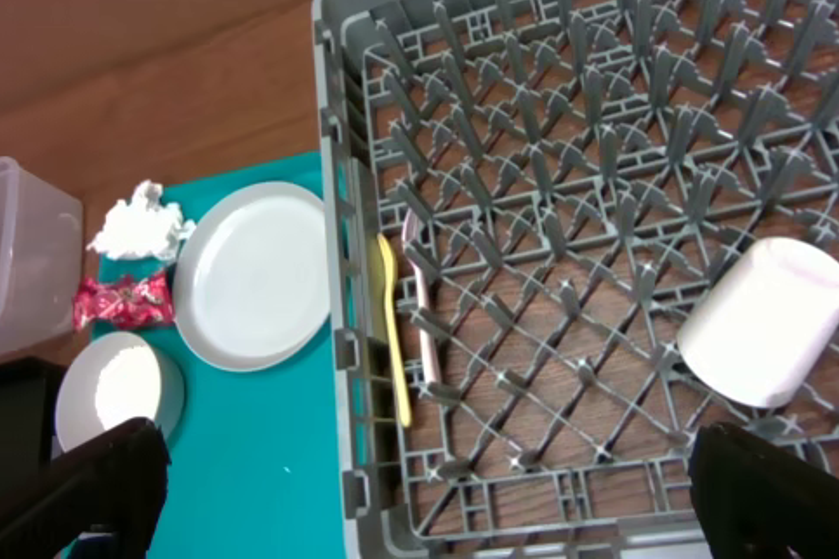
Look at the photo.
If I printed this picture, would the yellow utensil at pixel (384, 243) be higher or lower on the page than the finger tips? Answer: Higher.
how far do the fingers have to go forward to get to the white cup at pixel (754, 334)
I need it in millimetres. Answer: 205 millimetres.
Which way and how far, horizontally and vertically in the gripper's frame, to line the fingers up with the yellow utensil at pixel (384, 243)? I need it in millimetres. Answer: Left by 39 millimetres, then down by 127 millimetres.
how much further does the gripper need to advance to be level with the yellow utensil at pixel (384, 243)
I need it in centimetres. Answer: 36.2 centimetres.
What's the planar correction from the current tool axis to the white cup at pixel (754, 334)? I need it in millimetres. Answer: Right by 190 millimetres, then down by 113 millimetres.
